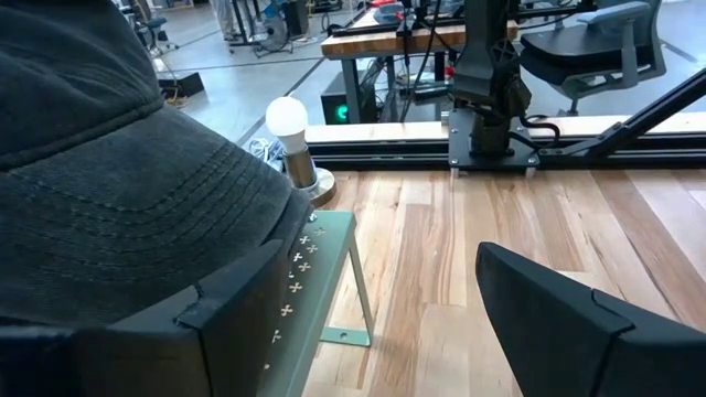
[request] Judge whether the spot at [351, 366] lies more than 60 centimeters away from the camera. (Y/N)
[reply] N
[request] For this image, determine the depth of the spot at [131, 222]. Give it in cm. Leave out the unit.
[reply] 14.7
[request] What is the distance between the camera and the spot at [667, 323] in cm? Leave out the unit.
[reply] 6.1
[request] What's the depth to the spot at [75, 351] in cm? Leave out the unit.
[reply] 3.5
